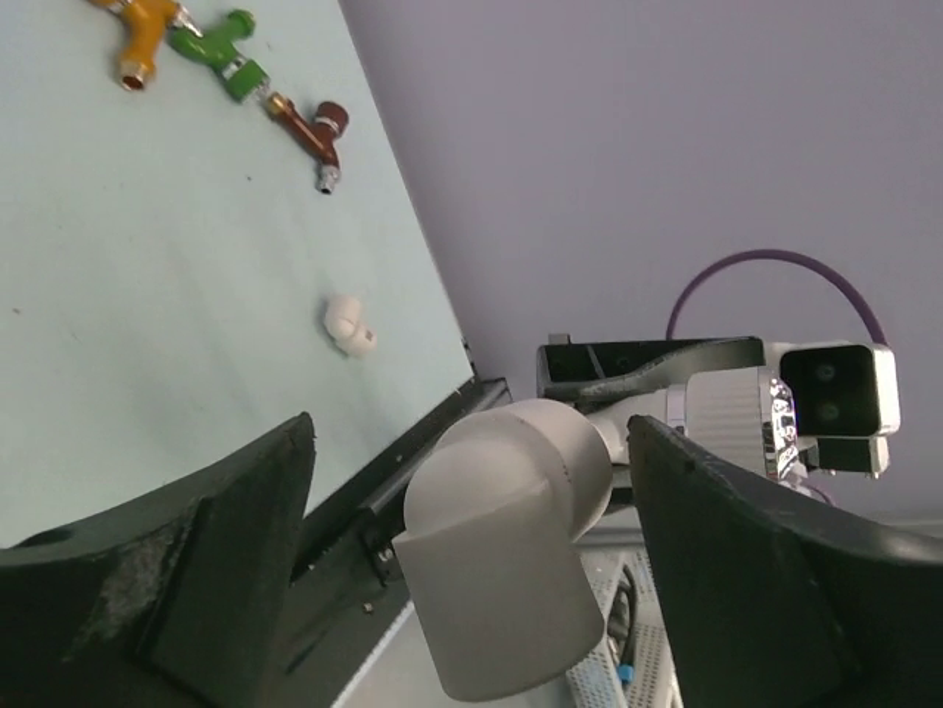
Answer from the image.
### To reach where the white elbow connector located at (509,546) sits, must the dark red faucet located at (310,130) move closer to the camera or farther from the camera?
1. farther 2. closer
2. closer

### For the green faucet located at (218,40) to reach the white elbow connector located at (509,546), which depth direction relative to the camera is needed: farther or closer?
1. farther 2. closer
2. closer

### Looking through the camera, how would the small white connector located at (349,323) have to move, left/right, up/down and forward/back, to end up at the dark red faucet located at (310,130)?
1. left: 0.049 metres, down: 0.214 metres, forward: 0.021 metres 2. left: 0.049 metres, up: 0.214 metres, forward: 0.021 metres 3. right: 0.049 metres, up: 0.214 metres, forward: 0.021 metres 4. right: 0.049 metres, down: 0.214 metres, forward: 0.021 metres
2. left: 0.049 metres, up: 0.214 metres, forward: 0.021 metres

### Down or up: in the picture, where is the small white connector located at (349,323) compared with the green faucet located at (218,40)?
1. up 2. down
2. down

